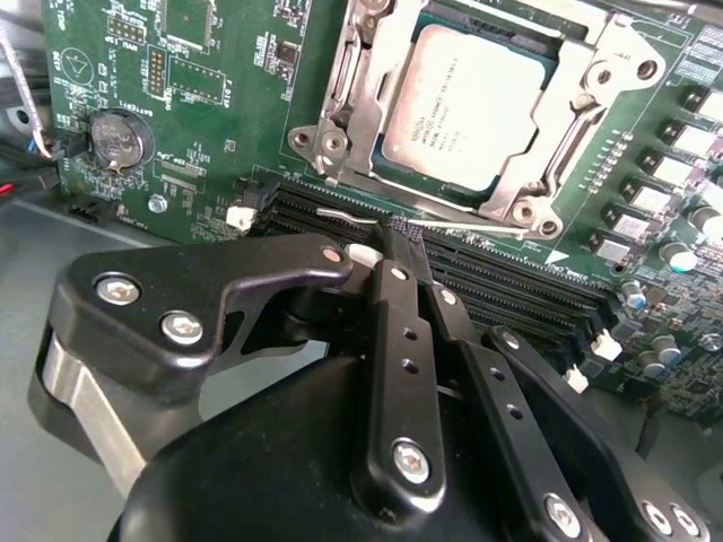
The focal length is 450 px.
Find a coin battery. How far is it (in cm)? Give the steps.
Position in the image: (119, 138)
Edges: (110, 109), (130, 169)
Span in the image = √((130 − 110)² + (169 − 109)²) = 63 px
True span ≈ 2.2 cm
Distance from the camera = focal length × true span ÷ span in the image = 450 × 2.2 ÷ 63 = 15.7 cm
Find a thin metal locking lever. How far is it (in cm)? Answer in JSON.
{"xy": [340, 213], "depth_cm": 16.7}
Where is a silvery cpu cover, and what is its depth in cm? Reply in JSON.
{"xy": [531, 169], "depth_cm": 14.5}
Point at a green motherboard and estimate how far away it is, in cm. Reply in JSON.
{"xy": [216, 136], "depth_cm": 16.4}
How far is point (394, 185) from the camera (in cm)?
15.5
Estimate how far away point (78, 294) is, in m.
0.07
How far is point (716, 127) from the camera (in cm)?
13.0
